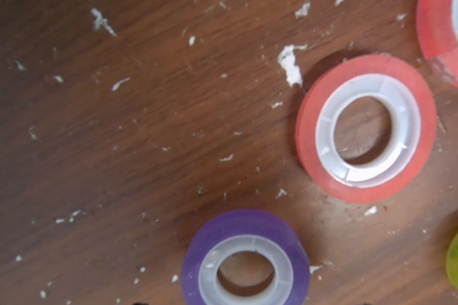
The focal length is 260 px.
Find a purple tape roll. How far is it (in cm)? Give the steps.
Location: (247, 228)
Opposite edges: (187, 251), (306, 295)
Size in the image = sqrt((306 - 187)^2 + (295 - 251)^2) = 127 px
True size: about 5.3 cm
Depth = focal length * true size / size in the image = 260 * 5.3 / 127 = 10.9 cm
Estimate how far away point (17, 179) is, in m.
0.102
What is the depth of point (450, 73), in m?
0.097
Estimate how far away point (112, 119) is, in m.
0.099
